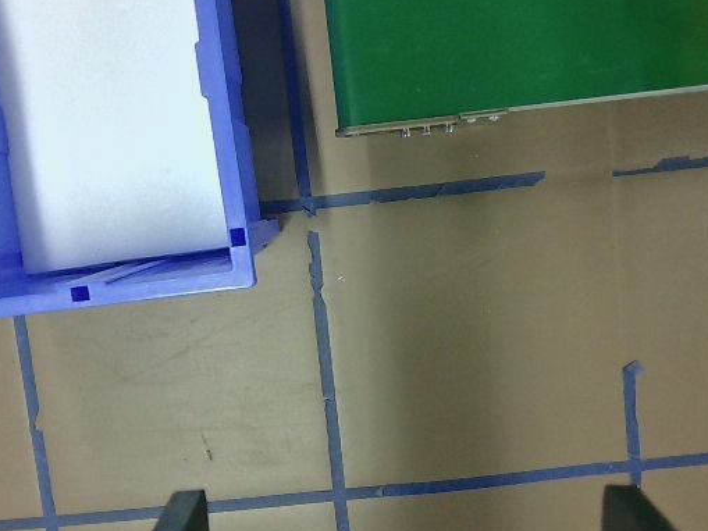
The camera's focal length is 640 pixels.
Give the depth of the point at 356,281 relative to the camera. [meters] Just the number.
0.513
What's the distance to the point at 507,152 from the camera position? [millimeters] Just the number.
498
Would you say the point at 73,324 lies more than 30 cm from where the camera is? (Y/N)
Y
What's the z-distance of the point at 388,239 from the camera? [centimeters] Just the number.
50.9
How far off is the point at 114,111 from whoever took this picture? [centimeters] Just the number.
47.7
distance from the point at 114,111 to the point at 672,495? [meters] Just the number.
0.536
